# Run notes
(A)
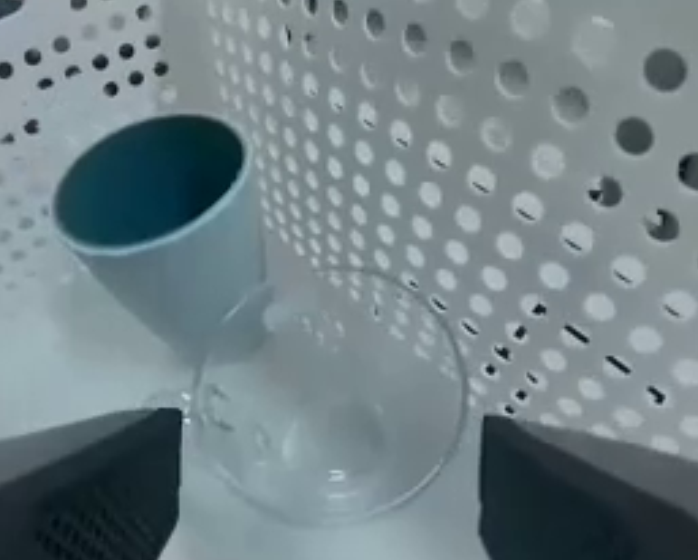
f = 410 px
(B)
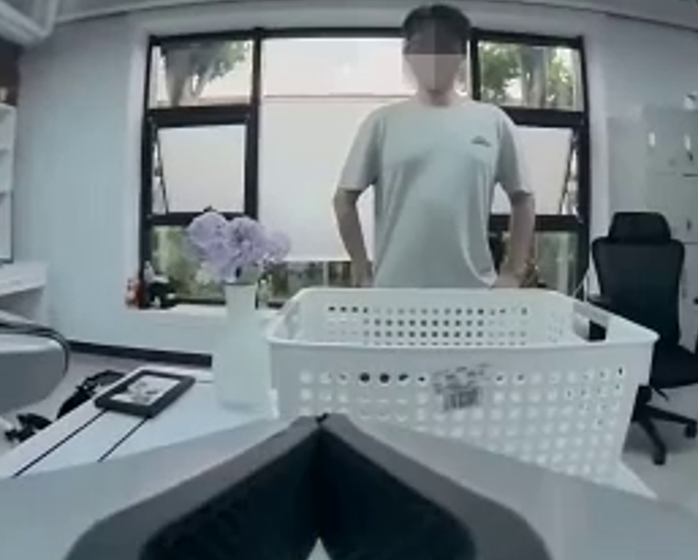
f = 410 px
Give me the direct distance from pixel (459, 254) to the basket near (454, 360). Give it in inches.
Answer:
38.7
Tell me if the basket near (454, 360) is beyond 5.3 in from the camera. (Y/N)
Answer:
Y
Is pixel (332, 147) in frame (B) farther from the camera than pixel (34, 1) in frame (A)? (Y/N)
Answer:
Y
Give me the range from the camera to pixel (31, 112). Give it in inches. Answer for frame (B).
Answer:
102.7
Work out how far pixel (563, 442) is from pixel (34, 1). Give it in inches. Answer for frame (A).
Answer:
9.7
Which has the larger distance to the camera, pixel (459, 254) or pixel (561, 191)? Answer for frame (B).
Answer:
pixel (561, 191)
